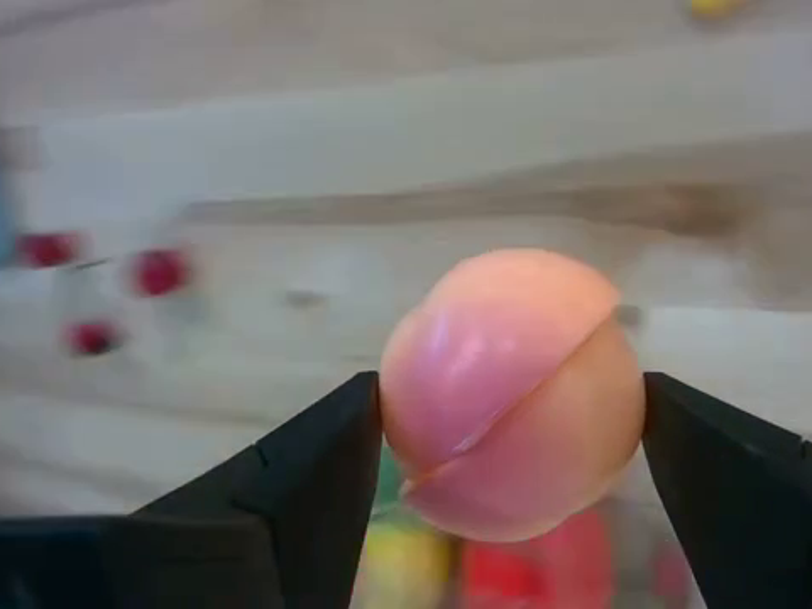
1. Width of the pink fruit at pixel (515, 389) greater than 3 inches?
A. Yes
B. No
B
